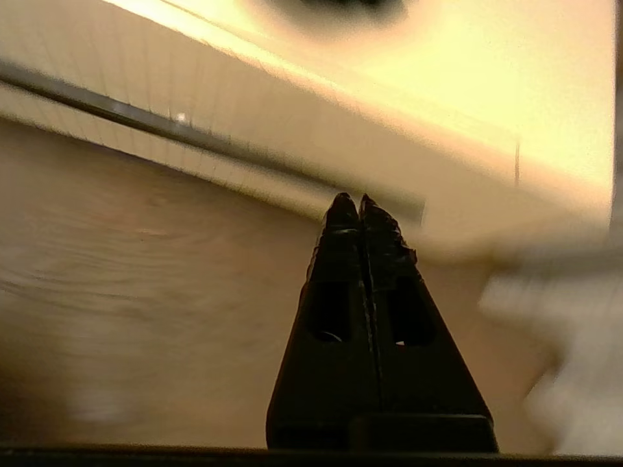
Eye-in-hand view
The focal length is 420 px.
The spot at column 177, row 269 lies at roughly 67.5 centimeters from the camera.
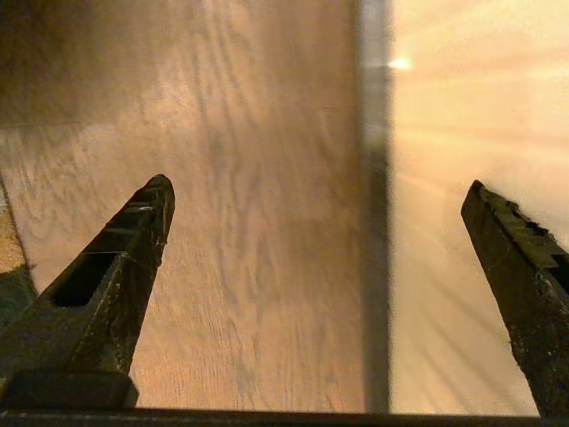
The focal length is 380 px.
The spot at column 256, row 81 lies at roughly 42.2 centimeters from the camera.
